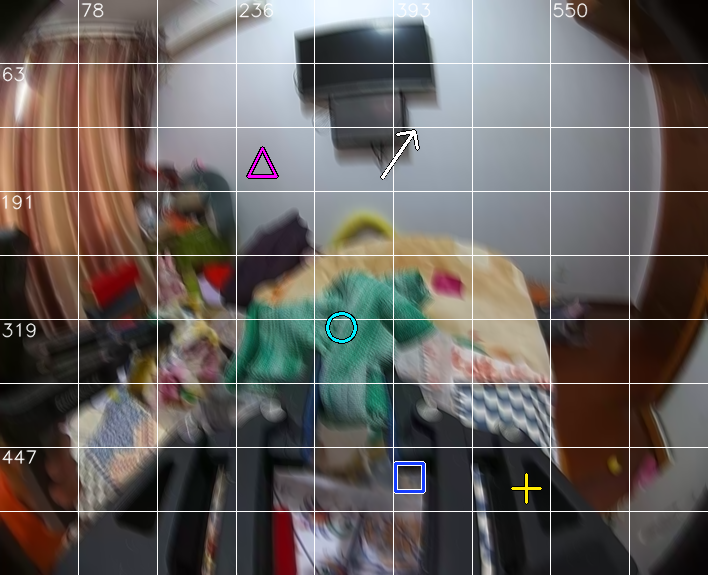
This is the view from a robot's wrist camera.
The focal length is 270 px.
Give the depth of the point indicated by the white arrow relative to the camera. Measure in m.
1.252 meters.
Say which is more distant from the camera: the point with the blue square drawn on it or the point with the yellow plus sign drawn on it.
The point with the blue square drawn on it.
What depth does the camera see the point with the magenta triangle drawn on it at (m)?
1.530 meters.
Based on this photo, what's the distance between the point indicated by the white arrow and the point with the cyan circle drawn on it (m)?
1.486 meters.
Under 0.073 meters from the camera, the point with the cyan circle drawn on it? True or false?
False.
